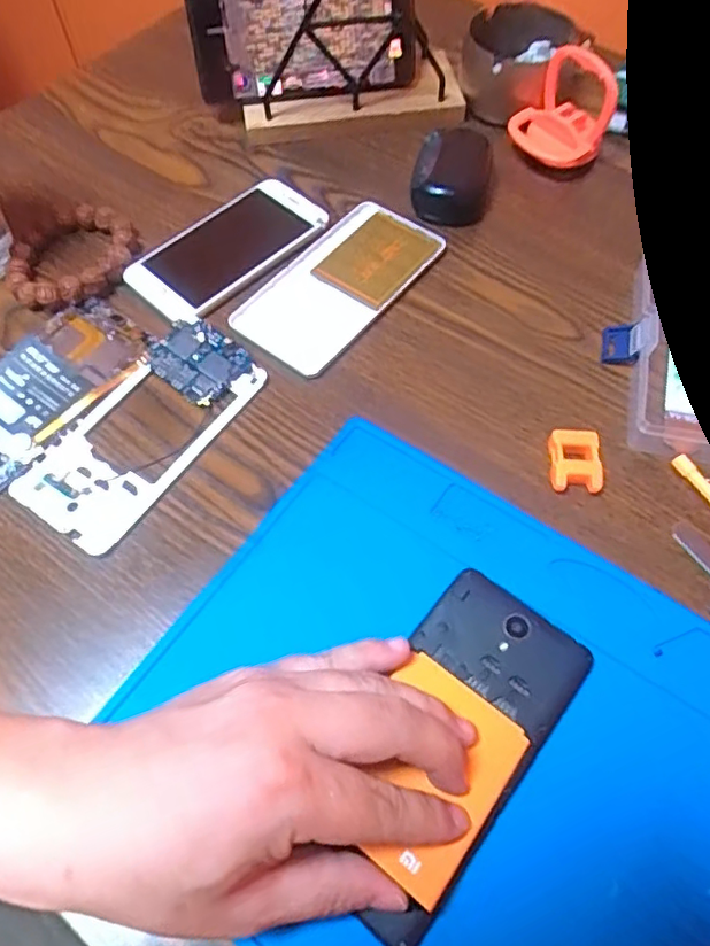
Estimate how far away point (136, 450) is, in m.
0.36
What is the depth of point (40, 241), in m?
0.42
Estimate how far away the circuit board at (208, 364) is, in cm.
39.0
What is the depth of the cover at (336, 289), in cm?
42.3
